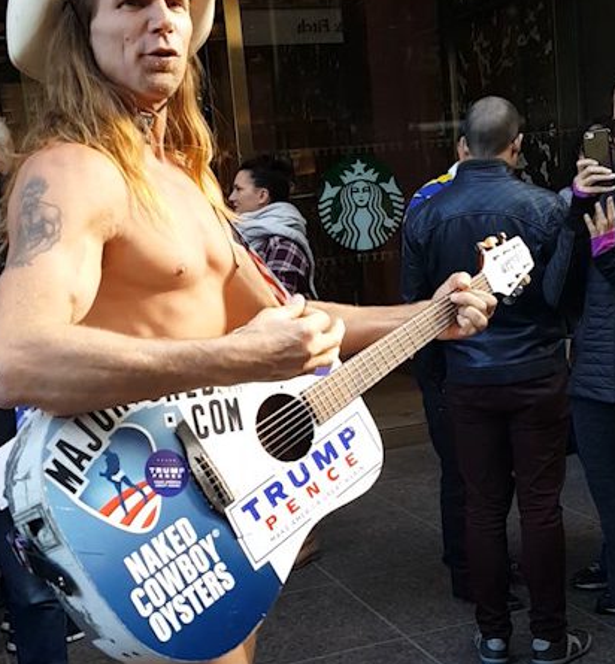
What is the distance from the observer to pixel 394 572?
4580 mm

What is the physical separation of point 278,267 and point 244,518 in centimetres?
267

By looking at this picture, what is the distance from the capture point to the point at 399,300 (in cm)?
708

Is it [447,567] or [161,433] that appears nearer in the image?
[161,433]

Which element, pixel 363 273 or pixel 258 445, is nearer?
pixel 258 445

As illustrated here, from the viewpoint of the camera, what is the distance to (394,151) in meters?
7.04

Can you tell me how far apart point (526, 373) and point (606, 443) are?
1.55ft

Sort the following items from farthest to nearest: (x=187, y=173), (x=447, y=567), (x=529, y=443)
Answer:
1. (x=447, y=567)
2. (x=529, y=443)
3. (x=187, y=173)

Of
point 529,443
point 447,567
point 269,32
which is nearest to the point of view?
point 529,443

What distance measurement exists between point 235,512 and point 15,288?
0.56 metres

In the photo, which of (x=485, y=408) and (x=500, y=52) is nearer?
(x=485, y=408)

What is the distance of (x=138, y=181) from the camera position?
1812 millimetres

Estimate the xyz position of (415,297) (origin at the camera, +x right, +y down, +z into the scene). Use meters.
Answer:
(0.41, -0.13, 3.93)

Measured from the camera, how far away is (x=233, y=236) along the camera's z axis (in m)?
2.15

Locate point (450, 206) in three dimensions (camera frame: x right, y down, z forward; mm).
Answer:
(513, -452, 3683)

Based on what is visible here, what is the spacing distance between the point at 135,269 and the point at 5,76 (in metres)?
4.78

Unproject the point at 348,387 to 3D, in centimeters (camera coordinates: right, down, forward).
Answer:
(9, 11, 214)

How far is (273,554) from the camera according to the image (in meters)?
1.88

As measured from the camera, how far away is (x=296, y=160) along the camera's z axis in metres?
6.85

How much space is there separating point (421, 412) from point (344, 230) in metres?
1.36

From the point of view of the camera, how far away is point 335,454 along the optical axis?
2070mm

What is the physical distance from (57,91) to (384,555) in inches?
133

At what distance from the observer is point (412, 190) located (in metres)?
7.10
